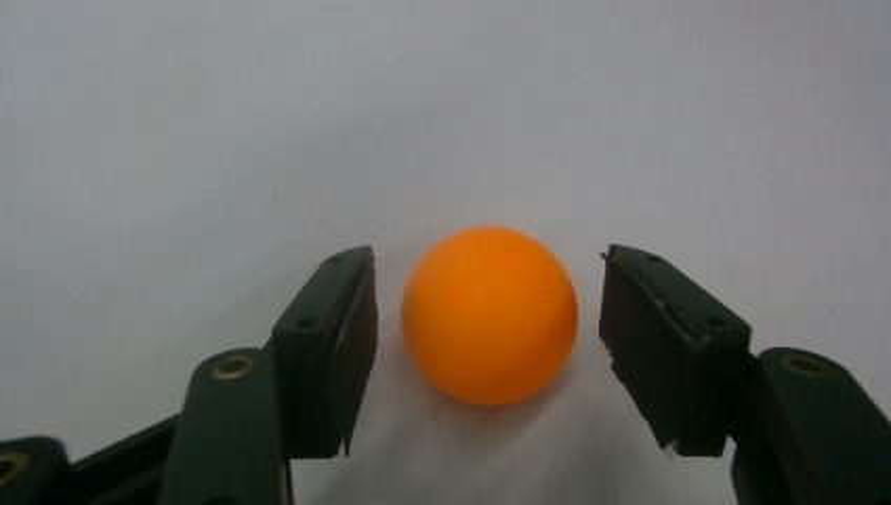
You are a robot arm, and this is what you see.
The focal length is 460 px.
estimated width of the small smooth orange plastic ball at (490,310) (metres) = 0.037
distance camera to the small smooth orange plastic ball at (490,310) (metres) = 0.091
